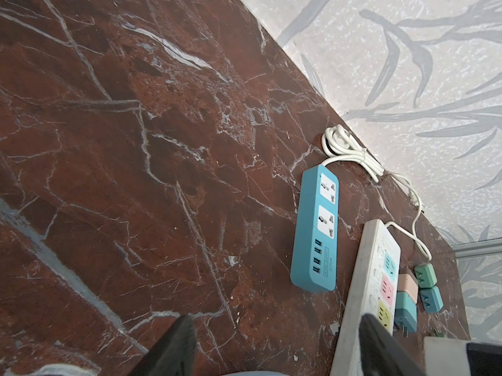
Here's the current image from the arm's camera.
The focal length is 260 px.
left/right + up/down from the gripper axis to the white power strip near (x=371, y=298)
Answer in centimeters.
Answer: 13.4 cm to the right, then 20.7 cm down
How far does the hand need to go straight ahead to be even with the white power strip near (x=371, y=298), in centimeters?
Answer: 19.1 cm
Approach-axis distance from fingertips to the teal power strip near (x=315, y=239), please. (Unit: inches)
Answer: 7.6 in
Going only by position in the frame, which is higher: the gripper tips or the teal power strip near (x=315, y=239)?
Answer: the teal power strip near (x=315, y=239)
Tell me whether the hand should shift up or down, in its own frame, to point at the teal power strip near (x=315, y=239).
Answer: down
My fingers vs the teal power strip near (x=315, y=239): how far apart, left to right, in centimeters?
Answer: 5.0 cm to the right
